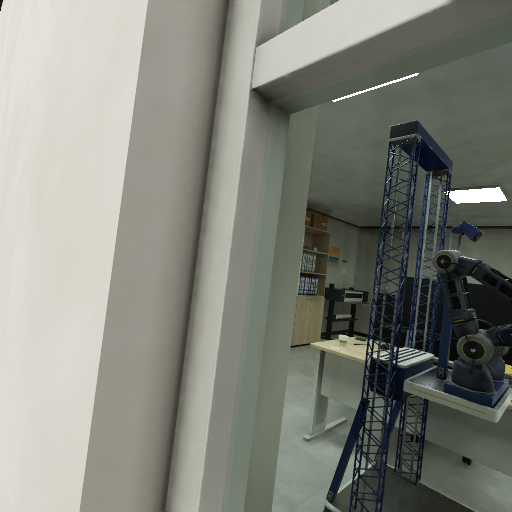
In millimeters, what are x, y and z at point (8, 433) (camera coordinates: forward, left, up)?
(462, 358, -257)

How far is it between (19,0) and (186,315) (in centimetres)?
130.3

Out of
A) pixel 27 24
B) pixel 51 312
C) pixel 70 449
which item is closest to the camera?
pixel 70 449

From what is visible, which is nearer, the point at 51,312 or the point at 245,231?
the point at 245,231

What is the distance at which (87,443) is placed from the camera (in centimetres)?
25.8

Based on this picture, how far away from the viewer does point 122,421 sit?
27.5 cm

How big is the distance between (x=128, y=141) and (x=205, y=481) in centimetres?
29.9

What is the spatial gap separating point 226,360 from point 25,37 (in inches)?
39.33

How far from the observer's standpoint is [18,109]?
2.480 ft

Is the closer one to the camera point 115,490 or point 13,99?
point 115,490

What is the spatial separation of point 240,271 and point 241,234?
0.034 meters

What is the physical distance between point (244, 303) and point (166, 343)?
8.3cm

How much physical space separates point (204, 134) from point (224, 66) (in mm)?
72

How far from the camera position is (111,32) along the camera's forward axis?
1.074 ft

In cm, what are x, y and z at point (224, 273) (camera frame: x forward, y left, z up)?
(28.5, 2.8, -1.6)

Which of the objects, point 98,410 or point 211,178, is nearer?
point 98,410

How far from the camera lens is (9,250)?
0.629 meters

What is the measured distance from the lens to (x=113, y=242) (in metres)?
0.265

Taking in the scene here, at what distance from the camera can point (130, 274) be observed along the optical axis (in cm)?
27.2

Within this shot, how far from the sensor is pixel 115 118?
0.959 feet

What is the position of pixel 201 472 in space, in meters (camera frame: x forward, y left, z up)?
(0.278, 0.047, -0.188)

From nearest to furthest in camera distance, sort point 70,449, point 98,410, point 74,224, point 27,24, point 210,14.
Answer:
point 98,410 < point 70,449 < point 210,14 < point 74,224 < point 27,24

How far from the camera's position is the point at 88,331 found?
0.283 metres
